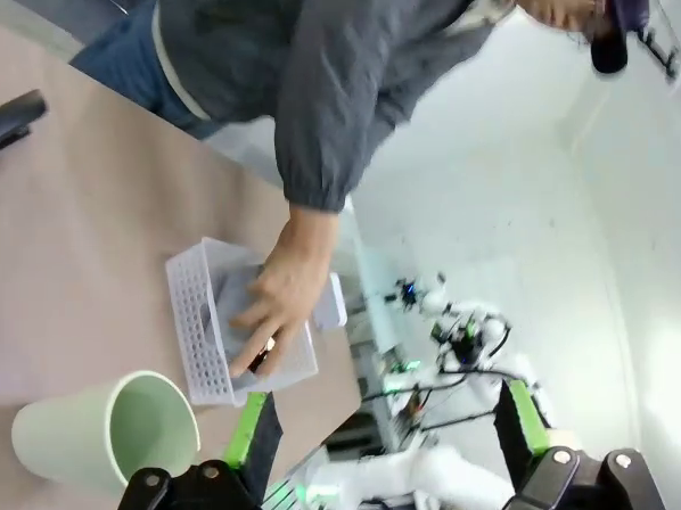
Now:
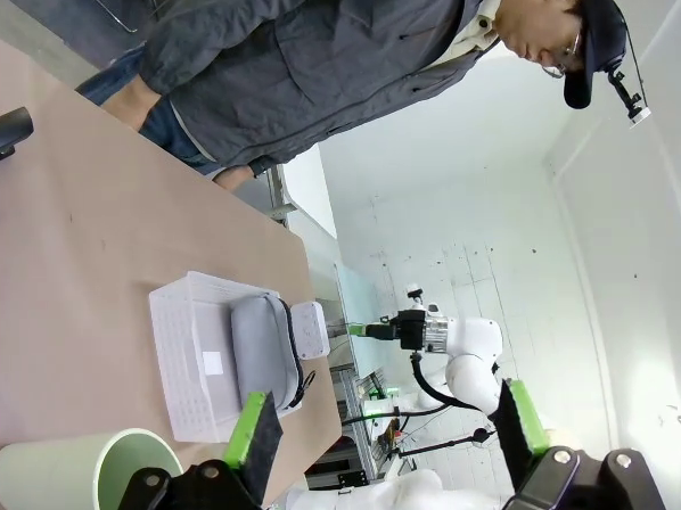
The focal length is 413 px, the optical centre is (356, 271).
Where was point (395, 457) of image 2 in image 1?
[416, 432]
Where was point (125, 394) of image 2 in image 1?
[143, 357]
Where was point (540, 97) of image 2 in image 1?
[551, 69]
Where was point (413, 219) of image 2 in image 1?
[430, 195]
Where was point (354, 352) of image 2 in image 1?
[374, 328]
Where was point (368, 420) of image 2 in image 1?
[388, 396]
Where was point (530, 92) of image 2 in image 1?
[541, 65]
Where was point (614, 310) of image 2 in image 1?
[632, 282]
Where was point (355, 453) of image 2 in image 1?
[376, 429]
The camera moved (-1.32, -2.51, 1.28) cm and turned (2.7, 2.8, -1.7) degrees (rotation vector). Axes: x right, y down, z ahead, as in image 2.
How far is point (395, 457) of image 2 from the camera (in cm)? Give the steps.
Same point in image 1: (416, 432)
Lens distortion: too large to triangulate
Depth ≈ 231.9 cm
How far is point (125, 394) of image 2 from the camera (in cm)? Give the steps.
Same point in image 1: (143, 357)
Lens distortion: too large to triangulate
Depth ≈ 39.8 cm
